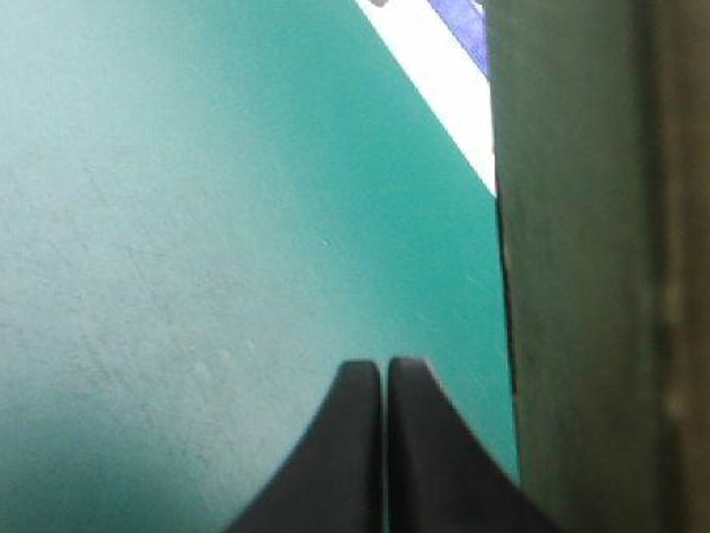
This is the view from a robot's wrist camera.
- Estimate how far from the lens pixel (448, 447) is. Measure in millimeters. Leave out the unit.
= 90
- Range to pixel (308, 522)? Measure in millimeters. Leave out the unit.
= 76
- Can you measure pixel (437, 406) to pixel (448, 447)? Measure in millimeters. Leave out the unit.
= 10
- Which is at less depth: pixel (457, 496) or pixel (404, 371)?
= pixel (457, 496)
- What's the z-distance of pixel (437, 406) from the camera? Measure in millimeters. Leave out the unit.
= 100
- Estimate the distance between the camera and pixel (423, 497). Measure in millimeters. Leave out the unit.
= 81
- How far away from the viewer does pixel (390, 496) sit? Measure in millimeters. Leave out the unit.
= 108
